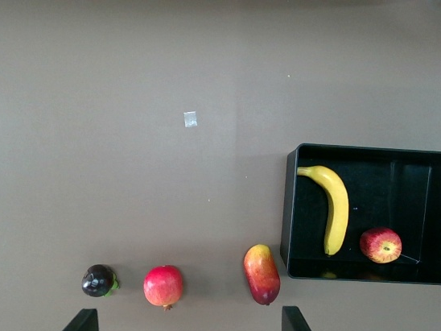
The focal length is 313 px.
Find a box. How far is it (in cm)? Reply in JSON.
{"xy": [418, 180], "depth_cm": 64.7}
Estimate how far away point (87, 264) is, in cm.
65.3
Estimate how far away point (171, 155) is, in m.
0.635
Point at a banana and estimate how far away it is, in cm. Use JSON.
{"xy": [335, 209], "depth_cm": 61.2}
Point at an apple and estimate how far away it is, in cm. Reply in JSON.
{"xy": [381, 245], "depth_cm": 59.2}
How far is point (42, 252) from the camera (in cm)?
65.0
